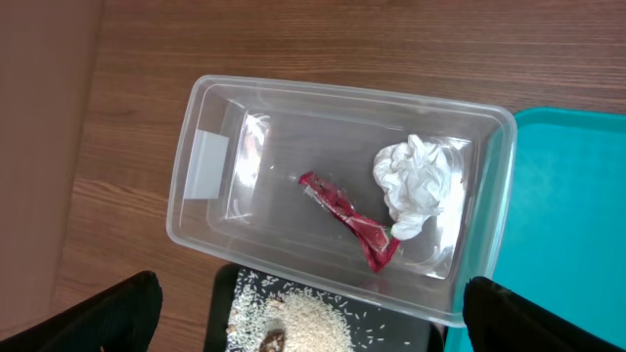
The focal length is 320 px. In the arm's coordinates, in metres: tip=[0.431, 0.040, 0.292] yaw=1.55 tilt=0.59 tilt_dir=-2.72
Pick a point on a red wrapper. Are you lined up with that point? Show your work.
Red wrapper: pixel (379, 244)
Spot straight below the gripper: (379, 224)
Offset right in the picture ≈ -0.001 m
Offset up in the picture ≈ -0.023 m
Picture right, in the arm's axes = (cos(yaw), sin(yaw)) = (cos(1.55), sin(1.55)) = (0.021, 1.000)
Picture up, in the arm's axes = (-sin(yaw), cos(yaw)) = (-1.000, 0.021)
Move = offset right × picture right + offset up × picture up = -0.001 × (0.021, 1.000) + (-0.023) × (-1.000, 0.021) = (0.023, -0.001) m
New position = tip + move = (0.431, 0.040) + (0.023, -0.001) = (0.454, 0.039) m
Length of the move = √(0.023² + (-0.001)²) = 0.023 m
Lined up (within 0.02 m)? 0.023 ≥ 0.02, so no
